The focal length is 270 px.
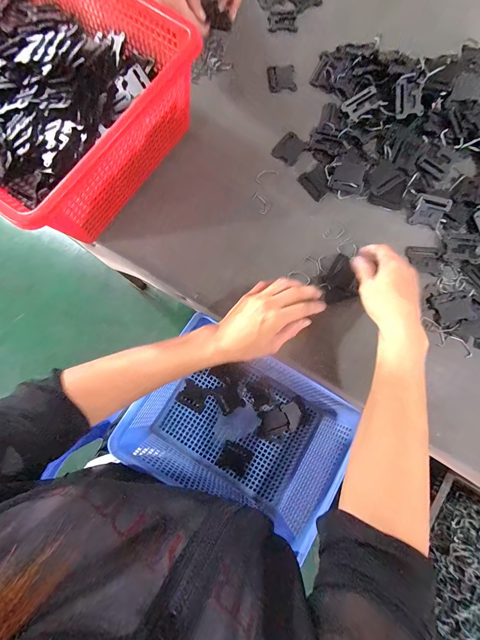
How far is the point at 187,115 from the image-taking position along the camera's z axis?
0.410 meters

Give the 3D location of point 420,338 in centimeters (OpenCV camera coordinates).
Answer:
(18.7, 1.9, 28.3)

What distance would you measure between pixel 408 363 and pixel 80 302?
1.213 meters

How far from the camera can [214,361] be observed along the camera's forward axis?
327mm

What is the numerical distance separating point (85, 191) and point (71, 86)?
159 millimetres

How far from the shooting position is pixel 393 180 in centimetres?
41.3

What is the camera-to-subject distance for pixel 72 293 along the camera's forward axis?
1.137 meters

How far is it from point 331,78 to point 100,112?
1.206 feet

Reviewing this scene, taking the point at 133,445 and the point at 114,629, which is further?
the point at 133,445

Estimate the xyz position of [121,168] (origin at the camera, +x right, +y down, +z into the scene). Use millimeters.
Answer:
(-153, -195, 352)

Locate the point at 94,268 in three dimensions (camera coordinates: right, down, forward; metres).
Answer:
(-0.605, -0.215, 1.134)

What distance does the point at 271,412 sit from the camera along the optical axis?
488 millimetres

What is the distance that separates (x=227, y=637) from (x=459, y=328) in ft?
1.403

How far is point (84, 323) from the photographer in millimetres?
1157

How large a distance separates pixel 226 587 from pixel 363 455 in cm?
17.4

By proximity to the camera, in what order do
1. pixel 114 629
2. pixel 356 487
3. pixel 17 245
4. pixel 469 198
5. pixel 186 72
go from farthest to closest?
pixel 17 245 > pixel 469 198 > pixel 186 72 > pixel 356 487 > pixel 114 629

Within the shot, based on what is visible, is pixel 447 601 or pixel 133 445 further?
pixel 447 601

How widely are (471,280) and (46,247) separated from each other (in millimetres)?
1396

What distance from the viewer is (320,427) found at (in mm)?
483

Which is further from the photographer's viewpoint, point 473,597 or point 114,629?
point 473,597

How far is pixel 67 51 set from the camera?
1.150 feet

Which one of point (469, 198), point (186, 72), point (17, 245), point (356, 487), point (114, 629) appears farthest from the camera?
point (17, 245)

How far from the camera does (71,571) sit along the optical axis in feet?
0.540
